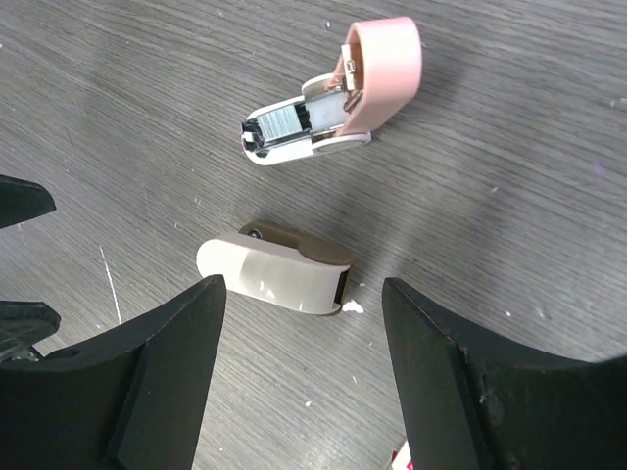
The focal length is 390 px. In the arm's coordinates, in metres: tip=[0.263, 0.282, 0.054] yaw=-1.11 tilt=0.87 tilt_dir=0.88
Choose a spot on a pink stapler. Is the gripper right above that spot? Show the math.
Pink stapler: pixel (345, 103)
Going straight down, the gripper lands at: (316, 279)
Error right in the image ≈ 0.011 m
Error up in the image ≈ 0.072 m
Image right, in the arm's axes = (cos(yaw), sin(yaw)) = (cos(-1.11), sin(-1.11)) = (0.445, -0.896)
Image up, in the arm's axes = (-sin(yaw), cos(yaw)) = (0.896, 0.445)
Move = error right · image right + error up · image up = 0.011 · (0.445, -0.896) + 0.072 · (0.896, 0.445) = (0.069, 0.022) m
Target = tip + move = (0.263, 0.282) + (0.069, 0.022) = (0.332, 0.304) m
Distance to move = √(0.069² + 0.022²) = 0.072 m
Lined up (within 0.02 m)? 0.072 ≥ 0.02, so no
